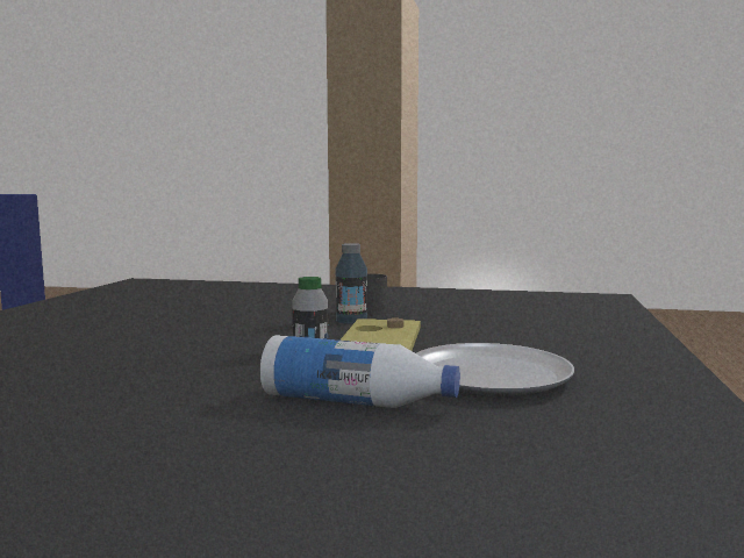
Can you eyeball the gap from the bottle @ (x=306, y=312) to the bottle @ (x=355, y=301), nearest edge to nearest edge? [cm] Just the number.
14.2
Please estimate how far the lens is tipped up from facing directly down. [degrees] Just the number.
81
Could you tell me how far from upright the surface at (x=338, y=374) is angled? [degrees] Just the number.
11
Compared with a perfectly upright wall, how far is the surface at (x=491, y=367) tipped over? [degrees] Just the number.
90
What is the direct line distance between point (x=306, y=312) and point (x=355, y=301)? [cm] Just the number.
19.3
